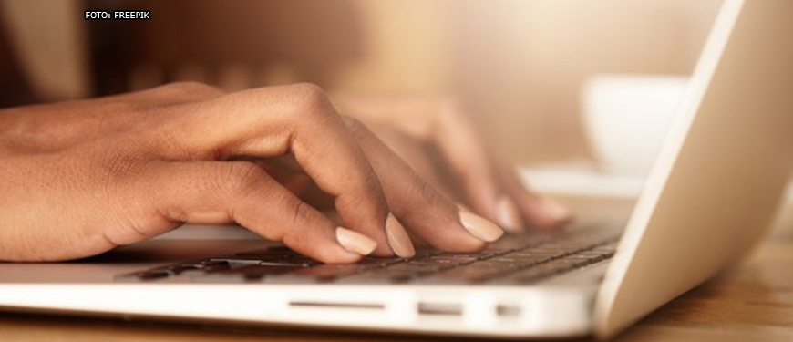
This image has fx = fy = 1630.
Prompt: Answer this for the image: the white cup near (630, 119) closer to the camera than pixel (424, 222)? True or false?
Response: false

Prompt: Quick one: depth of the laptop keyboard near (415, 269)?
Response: 49.2 centimetres

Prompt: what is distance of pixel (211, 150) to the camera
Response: 55.0 centimetres

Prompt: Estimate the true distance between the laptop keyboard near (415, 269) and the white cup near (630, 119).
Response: 50.2 centimetres

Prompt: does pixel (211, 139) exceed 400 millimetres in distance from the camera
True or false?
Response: true

